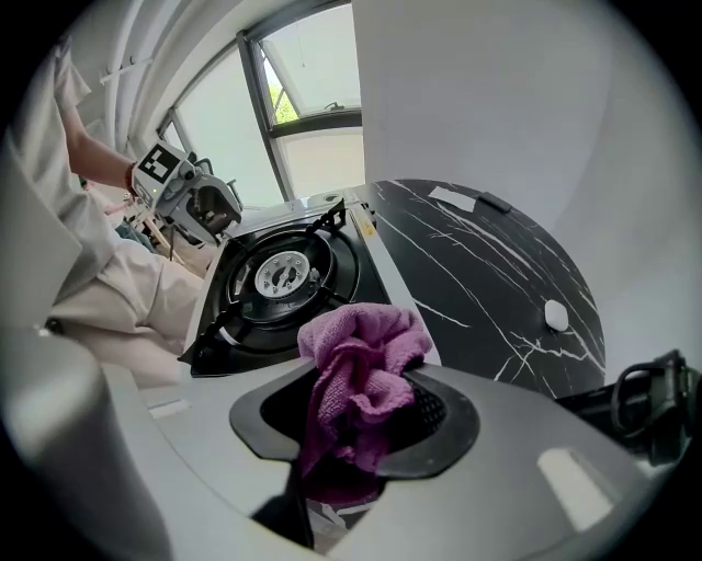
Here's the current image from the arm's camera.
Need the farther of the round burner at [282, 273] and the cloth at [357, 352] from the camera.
The round burner.
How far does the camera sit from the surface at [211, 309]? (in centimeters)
16.3cm.
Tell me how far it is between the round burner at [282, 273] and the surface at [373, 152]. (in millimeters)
780mm.
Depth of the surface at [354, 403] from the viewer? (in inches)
2.8in.
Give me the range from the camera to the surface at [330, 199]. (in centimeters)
27.8cm.
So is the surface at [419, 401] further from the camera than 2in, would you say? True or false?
True.
